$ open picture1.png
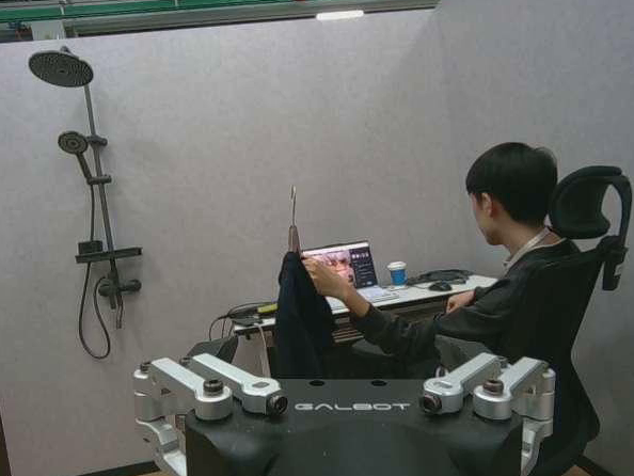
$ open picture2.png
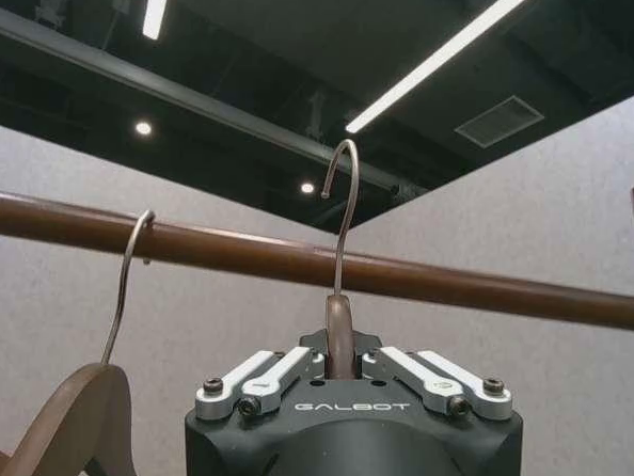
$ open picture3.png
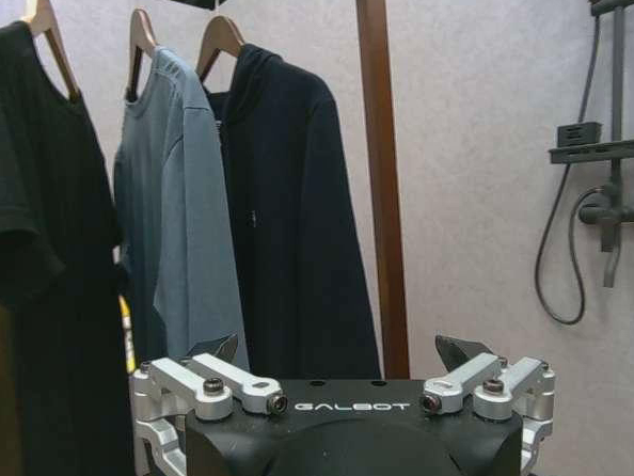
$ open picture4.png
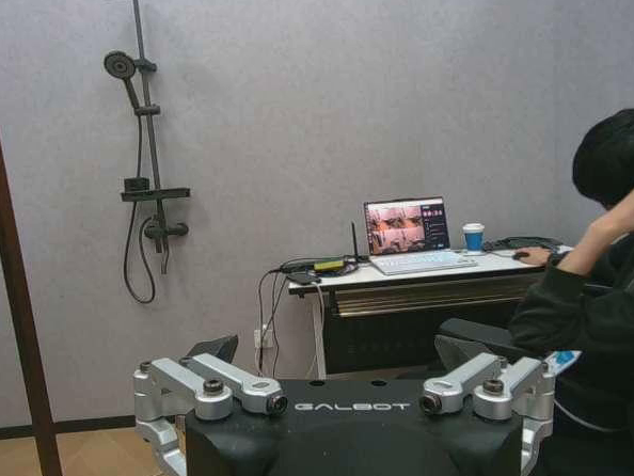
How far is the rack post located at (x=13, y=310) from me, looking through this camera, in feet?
Its depth is about 3.7 feet.
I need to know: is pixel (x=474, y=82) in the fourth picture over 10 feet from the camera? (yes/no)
no
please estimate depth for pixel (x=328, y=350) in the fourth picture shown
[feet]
Close to 5.8 feet.
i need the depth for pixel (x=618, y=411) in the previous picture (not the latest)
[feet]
Approximately 3.8 feet.
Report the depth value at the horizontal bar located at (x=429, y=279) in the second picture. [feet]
It's 0.8 feet away.
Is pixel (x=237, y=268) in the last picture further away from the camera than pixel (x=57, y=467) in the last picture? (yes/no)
yes
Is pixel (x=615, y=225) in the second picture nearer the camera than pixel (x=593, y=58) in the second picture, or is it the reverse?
Pixel (x=615, y=225) in the second picture, by the look of it.
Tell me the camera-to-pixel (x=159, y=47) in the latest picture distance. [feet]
The camera is 6.0 feet from pixel (x=159, y=47) in the latest picture.
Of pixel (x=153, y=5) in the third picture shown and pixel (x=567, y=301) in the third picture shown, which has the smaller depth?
The nearer one is pixel (x=567, y=301) in the third picture shown.
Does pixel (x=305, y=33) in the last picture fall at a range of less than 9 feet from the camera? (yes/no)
yes
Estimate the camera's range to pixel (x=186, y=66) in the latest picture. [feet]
That's 6.0 feet.
